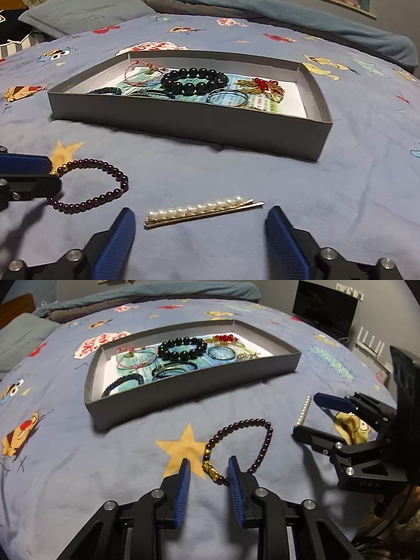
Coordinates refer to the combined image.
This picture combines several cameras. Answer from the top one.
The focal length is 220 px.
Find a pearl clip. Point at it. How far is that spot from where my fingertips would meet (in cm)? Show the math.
Where the fingertips would meet: at (201, 215), depth ≈ 12.9 cm
Pearl clip: at (202, 211), depth ≈ 12.3 cm
Forward = object depth - fingertip depth = 12.3 - 12.9 = -0.6 cm
Right of the fingertips ≈ 0.1 cm
Down from the fingertips ≈ -0.5 cm
Total distance = √(forward² + right² + down²) = √((-0.6)² + 0.1² + (-0.5)²) = 0.8 cm
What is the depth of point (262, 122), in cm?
15.5
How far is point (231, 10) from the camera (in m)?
0.99
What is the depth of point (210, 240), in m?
0.11
